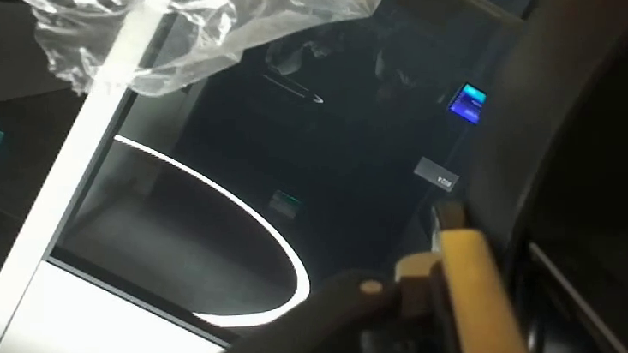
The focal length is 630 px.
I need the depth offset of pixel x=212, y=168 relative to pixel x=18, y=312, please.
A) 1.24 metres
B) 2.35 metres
A)

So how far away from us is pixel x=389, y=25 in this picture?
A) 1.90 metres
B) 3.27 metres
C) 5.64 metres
B)

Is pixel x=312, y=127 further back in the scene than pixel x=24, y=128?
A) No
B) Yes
A)

